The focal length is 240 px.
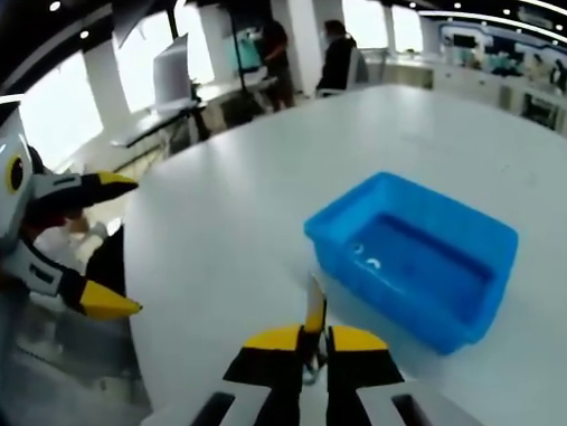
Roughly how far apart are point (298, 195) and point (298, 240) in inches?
3.67

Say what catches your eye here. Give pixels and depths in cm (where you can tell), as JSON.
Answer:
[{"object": "container", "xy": [413, 258], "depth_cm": 20.9}, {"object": "tweezers", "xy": [313, 314]}]

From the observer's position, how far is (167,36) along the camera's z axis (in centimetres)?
274.1

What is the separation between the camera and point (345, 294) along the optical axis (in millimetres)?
202

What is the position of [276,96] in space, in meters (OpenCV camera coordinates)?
(-0.094, -1.179, 2.216)

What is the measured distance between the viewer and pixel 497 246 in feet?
0.50

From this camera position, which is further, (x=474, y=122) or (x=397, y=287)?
(x=474, y=122)

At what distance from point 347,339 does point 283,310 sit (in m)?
0.12

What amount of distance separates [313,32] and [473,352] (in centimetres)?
385.7

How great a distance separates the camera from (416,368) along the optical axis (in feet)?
0.43

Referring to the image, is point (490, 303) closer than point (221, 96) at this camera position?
Yes

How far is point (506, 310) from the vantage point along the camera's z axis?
0.13 meters

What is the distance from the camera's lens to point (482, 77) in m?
1.37

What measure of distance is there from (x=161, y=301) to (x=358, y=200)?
24.8 cm

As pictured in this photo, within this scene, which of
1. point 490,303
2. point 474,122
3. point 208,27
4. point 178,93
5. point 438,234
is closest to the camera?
point 490,303

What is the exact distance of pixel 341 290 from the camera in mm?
207

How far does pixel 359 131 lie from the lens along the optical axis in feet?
1.63

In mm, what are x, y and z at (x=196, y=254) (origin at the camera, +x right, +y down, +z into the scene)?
(-113, 53, 288)
